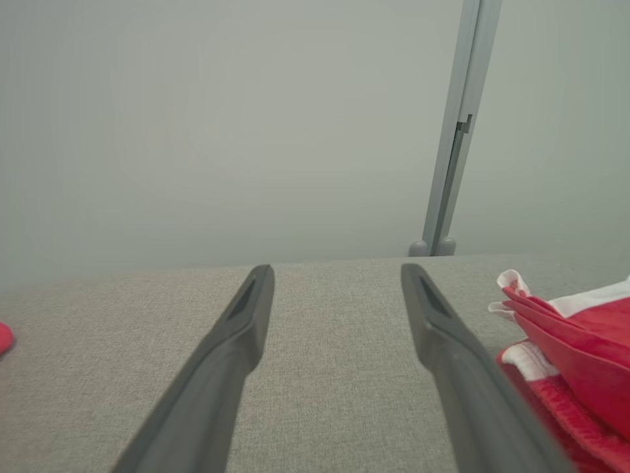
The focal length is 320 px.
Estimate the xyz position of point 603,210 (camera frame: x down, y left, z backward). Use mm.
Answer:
(-64, -687, -699)

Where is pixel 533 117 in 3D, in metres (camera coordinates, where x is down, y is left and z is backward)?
(-0.235, -0.430, -0.601)

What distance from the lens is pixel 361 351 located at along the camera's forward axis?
247 mm

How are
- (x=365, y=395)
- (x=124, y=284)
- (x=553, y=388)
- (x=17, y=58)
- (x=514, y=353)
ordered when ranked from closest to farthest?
(x=553, y=388), (x=514, y=353), (x=365, y=395), (x=124, y=284), (x=17, y=58)

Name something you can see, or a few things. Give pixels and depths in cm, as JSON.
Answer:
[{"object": "pale wall", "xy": [187, 131], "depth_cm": 57.1}, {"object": "upright grey post", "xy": [455, 131], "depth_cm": 61.1}]

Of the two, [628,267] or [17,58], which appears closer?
[628,267]

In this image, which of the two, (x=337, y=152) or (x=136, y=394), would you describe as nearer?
(x=136, y=394)

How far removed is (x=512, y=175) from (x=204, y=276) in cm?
63.7

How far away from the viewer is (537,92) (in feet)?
1.90

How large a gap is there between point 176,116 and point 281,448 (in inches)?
21.09

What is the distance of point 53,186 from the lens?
596 millimetres

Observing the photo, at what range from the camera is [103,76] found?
20.69 inches

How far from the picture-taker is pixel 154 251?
2.186 ft

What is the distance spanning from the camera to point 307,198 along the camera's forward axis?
2.103 feet

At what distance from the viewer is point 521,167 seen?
2.122 ft

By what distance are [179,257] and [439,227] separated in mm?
557

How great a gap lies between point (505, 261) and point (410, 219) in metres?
0.30

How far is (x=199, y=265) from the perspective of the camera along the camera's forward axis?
684mm
